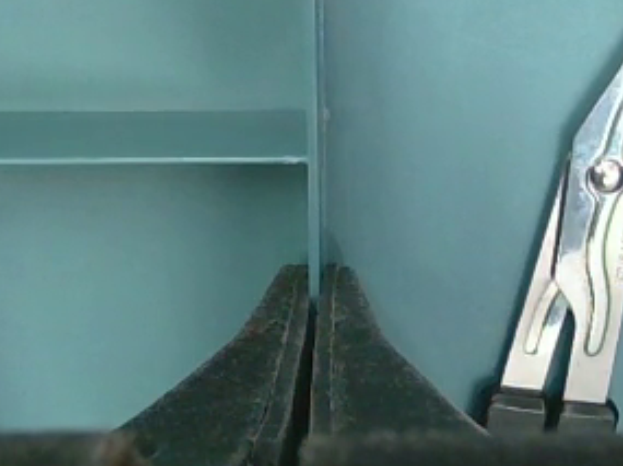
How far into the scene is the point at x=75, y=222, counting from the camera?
14.9 cm.
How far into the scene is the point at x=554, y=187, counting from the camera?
15.3 cm.
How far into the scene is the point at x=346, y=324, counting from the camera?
11.2 cm.
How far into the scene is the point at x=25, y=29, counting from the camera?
13.6 cm.
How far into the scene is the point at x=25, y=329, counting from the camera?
15.8 cm.
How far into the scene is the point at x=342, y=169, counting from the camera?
14.8 cm.
